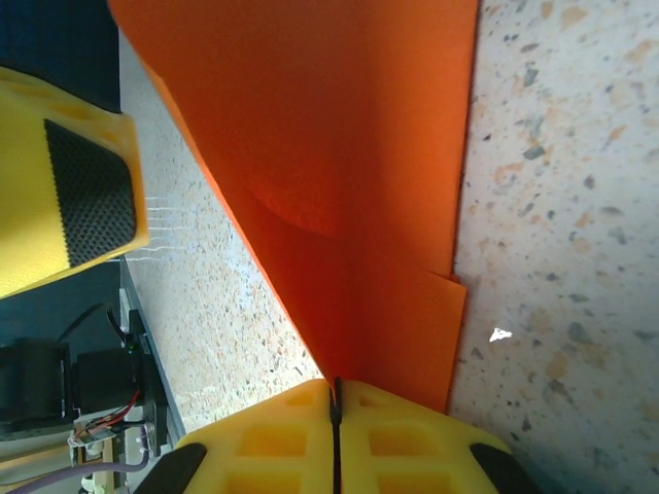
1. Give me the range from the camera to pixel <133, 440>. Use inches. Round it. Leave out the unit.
17
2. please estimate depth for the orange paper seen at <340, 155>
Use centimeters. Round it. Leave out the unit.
8
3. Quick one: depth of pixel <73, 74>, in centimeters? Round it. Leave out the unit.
59
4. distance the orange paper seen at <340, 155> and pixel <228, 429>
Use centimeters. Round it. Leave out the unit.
6
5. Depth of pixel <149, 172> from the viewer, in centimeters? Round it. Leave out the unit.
38
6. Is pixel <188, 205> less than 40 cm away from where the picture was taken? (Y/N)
Y
